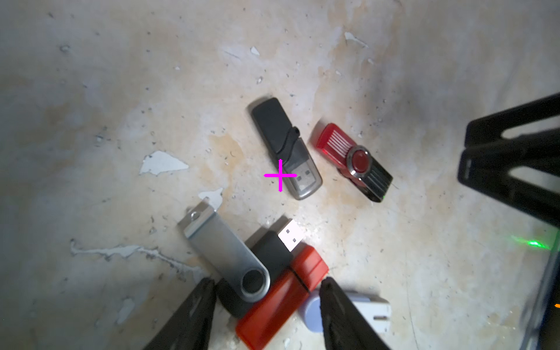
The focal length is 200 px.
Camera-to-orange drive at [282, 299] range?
9.7 centimetres.
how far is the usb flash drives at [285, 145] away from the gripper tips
6.7 centimetres.
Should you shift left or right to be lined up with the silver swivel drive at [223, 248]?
Left.
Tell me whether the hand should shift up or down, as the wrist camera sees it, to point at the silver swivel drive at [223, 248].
Up.
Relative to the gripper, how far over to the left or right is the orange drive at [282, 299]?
Right: 0.5 centimetres.
